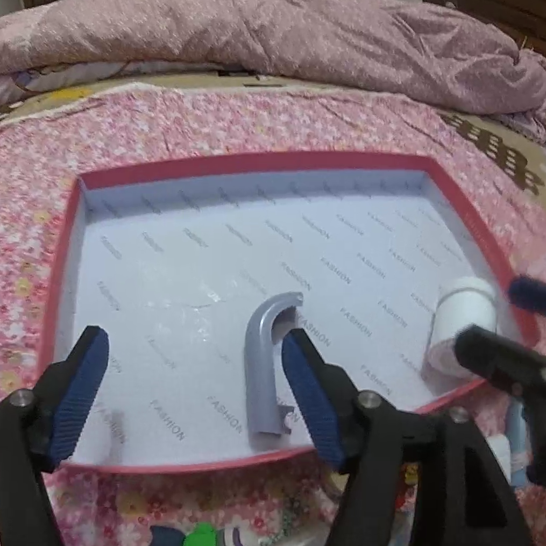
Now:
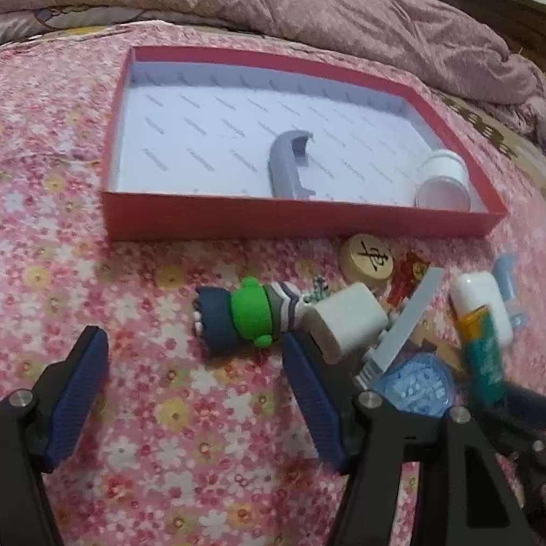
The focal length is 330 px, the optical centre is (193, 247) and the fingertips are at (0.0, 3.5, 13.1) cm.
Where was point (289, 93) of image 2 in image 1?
[282, 198]
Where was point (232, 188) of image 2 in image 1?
[198, 394]
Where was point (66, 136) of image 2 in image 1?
[16, 314]
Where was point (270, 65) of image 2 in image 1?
[255, 167]
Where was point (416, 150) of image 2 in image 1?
[438, 254]
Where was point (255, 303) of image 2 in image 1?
out of view
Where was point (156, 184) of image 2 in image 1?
[110, 395]
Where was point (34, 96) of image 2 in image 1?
out of view
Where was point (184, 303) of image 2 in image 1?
[143, 532]
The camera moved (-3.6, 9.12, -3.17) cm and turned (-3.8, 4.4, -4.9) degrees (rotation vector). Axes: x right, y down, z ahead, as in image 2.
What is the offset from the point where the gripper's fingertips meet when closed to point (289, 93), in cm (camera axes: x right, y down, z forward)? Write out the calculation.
Match in image 1: (282, 198)
Lens distortion: too large to triangulate
Depth by eye ≈ 25.9 cm
Right of the camera ≈ 8.4 cm
Down from the camera ≈ -13.6 cm
From the fingertips = (right, down, depth) - fingertips = (8.4, -13.6, 25.9) - (0.0, 3.5, 13.1) = (8.4, -17.1, 12.8) cm
If I closed now, would that point be between the fingertips? no
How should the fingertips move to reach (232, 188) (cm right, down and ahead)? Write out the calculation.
Match in image 1: (198, 394)
Lens distortion: small
With the camera's turn undone = (198, 394) rotated by (3.8, -4.4, 4.9) degrees = (161, 368)
Parallax in y = 368 - 188 = 180 px
Pixels from centre = 368 - 247 = 121 px
Depth = (focal length * move down - pixels from centre * move ahead) / parallax = (330 * 9.12 - 121 * (-3.17)) / 180 = (3009.6 - (-383.57)) / 180 = 3393.17 / 180 = 18.9 cm
Right of the camera = (x - centre x) * depth / focal length = (232 - 193) * 18.9 / 330 = 2.2 cm
Down from the camera = (y - centre y) * depth / focal length = (188 - 247) * 18.9 / 330 = -3.4 cm
From the fingertips = (right, down, depth) - fingertips = (2.2, -3.4, 18.9) - (0.0, 3.5, 13.1) = (2.2, -6.9, 5.8) cm
If I closed now, would that point be between the fingertips? no
